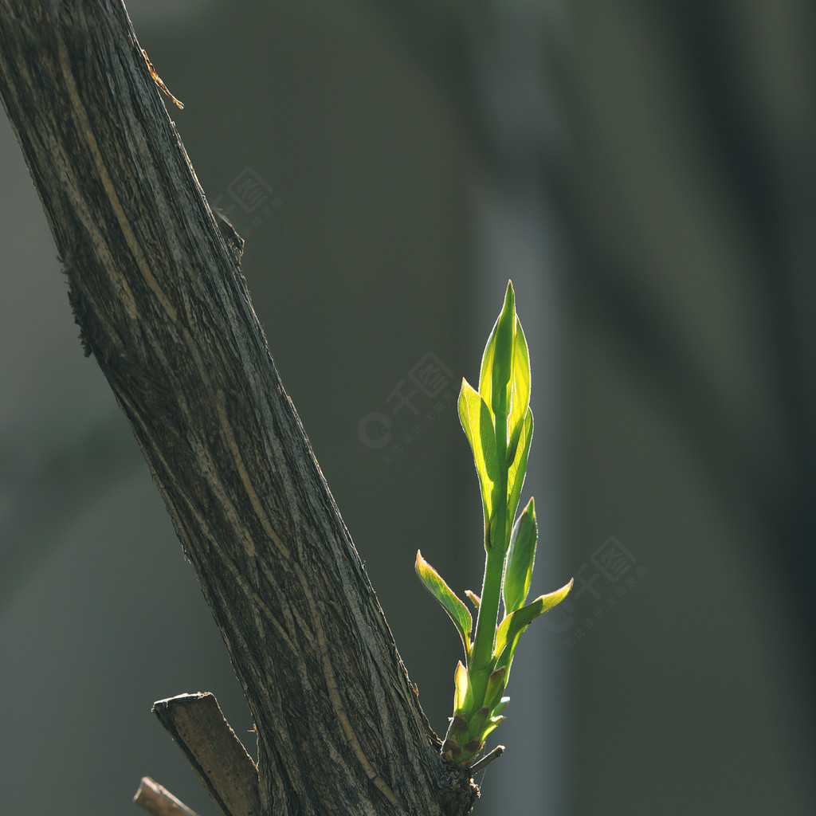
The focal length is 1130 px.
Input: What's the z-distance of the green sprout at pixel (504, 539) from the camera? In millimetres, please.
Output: The camera is 124 millimetres from the green sprout at pixel (504, 539).
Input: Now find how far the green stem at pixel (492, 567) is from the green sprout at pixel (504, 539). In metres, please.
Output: About 0.003 metres.
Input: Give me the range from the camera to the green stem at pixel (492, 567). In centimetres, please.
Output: That's 12.3 centimetres.
